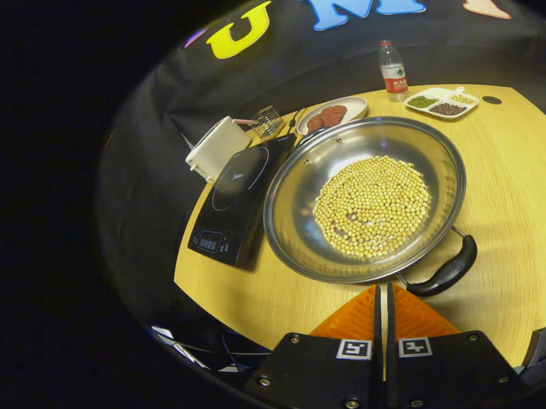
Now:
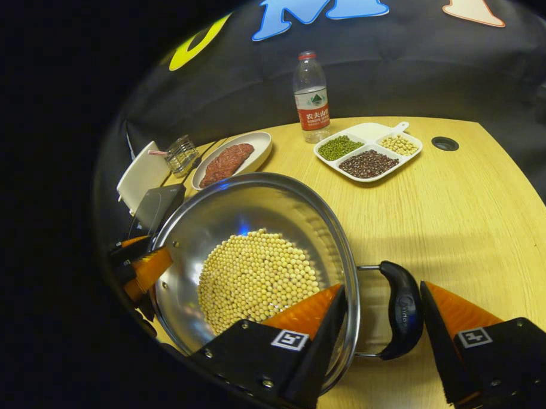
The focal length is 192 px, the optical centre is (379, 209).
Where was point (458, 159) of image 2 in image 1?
[503, 108]
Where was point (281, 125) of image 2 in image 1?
[361, 93]
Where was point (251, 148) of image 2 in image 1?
[345, 108]
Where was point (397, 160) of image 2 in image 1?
[465, 107]
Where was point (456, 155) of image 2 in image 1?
[501, 106]
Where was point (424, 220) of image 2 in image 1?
[490, 138]
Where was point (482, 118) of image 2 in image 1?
[514, 84]
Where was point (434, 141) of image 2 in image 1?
[484, 98]
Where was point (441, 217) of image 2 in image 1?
[499, 137]
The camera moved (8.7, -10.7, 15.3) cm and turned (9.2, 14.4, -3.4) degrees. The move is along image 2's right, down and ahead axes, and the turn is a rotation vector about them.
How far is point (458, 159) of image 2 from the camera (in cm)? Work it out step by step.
Match in image 1: (503, 108)
Lens distortion: too large to triangulate
Estimated depth ≈ 30.7 cm
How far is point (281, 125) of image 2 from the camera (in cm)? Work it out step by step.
Match in image 1: (361, 93)
Lens distortion: too large to triangulate
Estimated depth ≈ 44.6 cm
